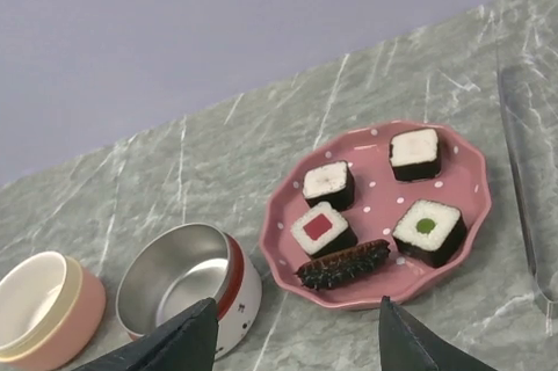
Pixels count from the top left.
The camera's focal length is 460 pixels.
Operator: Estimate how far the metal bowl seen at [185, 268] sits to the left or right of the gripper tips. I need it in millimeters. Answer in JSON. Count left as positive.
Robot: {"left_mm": 116}
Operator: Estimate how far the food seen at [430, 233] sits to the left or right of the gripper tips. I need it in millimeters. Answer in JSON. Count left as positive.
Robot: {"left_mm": -90}
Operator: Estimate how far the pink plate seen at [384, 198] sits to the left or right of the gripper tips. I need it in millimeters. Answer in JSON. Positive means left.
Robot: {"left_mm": -66}
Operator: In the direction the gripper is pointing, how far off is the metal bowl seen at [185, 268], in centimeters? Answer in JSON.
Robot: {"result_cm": 18.3}
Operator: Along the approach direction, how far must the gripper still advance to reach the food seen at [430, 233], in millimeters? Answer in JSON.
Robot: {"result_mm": 142}
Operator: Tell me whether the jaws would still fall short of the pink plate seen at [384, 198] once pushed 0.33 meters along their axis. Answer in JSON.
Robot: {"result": false}
